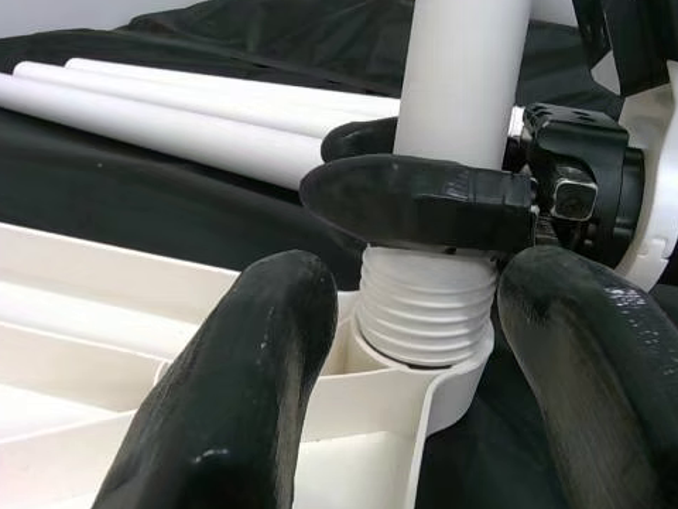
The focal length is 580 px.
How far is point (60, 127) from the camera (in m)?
0.398
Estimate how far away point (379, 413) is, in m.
0.195
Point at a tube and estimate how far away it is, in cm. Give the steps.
Pixel: (267, 154)
Edge pixels: (144, 146), (154, 105)
Size in the image = √((154 − 144)² + (146 − 105)²) = 42 px
True size ≈ 2.8 cm
Depth = focal length × true size / size in the image = 580 × 2.8 / 42 = 38.7 cm
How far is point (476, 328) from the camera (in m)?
0.186
